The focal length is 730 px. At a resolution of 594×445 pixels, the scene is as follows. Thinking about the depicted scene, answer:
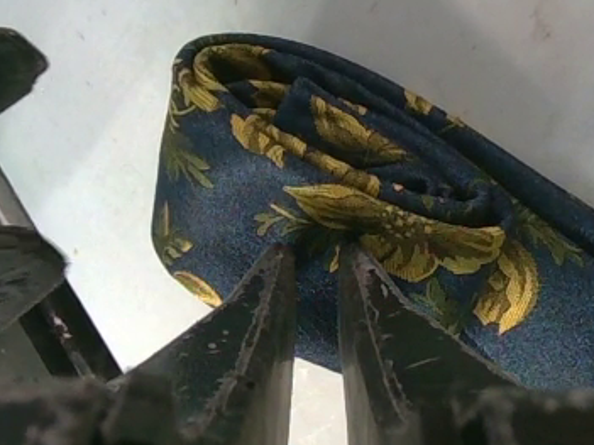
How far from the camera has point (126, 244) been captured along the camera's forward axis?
0.25 m

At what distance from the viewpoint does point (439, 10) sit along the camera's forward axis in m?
0.15

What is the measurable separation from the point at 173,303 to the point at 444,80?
129 millimetres

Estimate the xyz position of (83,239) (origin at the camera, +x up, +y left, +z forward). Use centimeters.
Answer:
(-0.6, 7.8, 26.9)

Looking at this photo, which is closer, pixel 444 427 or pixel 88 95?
pixel 444 427

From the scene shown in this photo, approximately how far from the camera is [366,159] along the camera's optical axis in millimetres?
150

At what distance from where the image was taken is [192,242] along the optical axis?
0.505 feet

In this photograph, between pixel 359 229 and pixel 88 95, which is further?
pixel 88 95

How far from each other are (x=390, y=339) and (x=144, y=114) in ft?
0.50

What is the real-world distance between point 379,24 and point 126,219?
0.401 feet

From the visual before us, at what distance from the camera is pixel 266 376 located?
0.303 feet

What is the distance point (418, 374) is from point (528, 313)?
75 millimetres

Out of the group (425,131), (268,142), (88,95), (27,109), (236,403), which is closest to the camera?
(236,403)

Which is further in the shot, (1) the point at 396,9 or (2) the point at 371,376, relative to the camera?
(1) the point at 396,9

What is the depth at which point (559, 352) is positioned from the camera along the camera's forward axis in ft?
0.49

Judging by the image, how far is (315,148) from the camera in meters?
0.15

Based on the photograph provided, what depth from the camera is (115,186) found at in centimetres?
24.7

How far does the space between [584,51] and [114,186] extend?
161 mm

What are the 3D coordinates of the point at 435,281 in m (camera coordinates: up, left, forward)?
(-0.012, -0.028, 0.146)

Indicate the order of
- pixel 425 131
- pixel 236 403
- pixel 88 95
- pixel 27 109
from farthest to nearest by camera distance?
1. pixel 27 109
2. pixel 88 95
3. pixel 425 131
4. pixel 236 403

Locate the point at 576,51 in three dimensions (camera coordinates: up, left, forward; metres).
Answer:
(0.034, -0.055, 0.139)

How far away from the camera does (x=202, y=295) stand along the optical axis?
158mm
